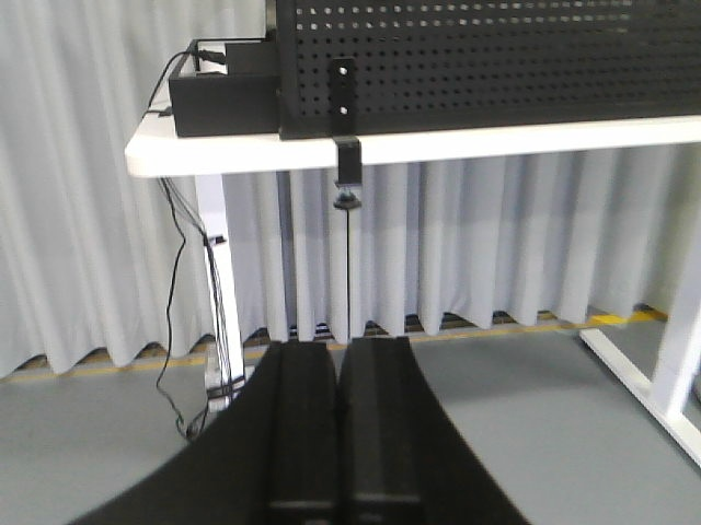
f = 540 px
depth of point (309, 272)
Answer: 150 centimeters
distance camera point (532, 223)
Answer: 155 centimeters
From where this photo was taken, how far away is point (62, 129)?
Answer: 125 centimeters
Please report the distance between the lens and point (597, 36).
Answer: 66 centimeters
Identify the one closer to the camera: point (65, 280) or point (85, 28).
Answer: point (85, 28)
